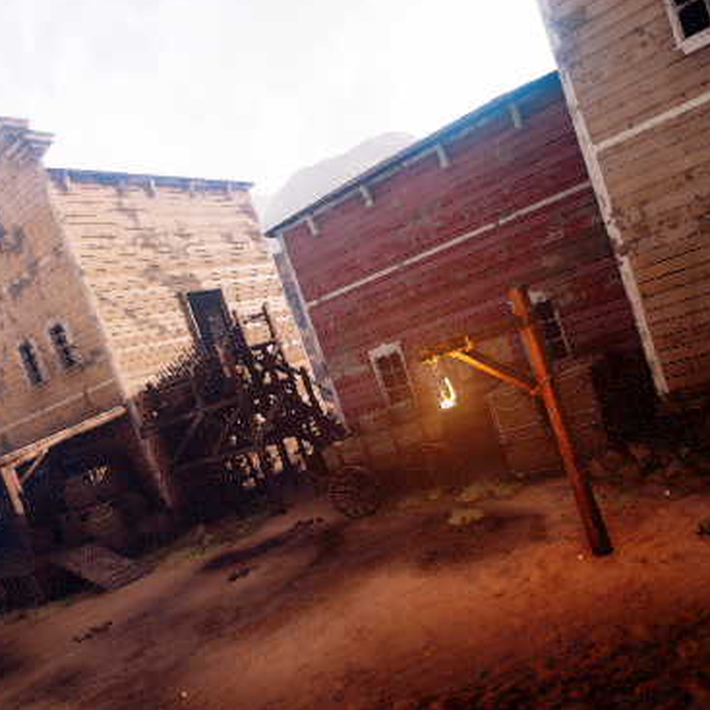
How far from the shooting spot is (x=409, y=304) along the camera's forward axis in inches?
583

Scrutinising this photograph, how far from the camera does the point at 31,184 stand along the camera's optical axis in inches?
748

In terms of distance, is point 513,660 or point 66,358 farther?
point 66,358

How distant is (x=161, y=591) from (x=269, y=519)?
3951mm

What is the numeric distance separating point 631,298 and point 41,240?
16.9m

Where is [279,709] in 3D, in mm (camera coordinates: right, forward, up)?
(-779, 6367, -3728)

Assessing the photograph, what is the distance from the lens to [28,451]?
1598 cm

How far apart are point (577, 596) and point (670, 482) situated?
3314 millimetres

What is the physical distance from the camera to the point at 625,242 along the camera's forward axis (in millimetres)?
9105

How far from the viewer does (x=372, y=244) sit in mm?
15093

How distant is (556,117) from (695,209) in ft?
15.0

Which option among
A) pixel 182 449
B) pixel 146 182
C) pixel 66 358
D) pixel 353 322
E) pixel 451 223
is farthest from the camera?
pixel 146 182

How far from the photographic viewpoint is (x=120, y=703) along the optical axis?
804 cm

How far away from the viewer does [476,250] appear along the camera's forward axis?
44.5 feet

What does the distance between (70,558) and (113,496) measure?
218 cm

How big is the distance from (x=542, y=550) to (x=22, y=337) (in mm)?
18622

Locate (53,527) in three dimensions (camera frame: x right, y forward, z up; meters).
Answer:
(-8.85, 18.85, -5.15)

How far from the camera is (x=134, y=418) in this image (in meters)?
18.4

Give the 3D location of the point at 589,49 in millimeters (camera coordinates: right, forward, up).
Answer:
(3407, 8974, 4391)

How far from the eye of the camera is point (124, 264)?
19749mm

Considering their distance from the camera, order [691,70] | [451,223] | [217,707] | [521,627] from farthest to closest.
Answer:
[451,223]
[691,70]
[217,707]
[521,627]

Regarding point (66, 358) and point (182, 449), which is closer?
point (182, 449)

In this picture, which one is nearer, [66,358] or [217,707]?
[217,707]
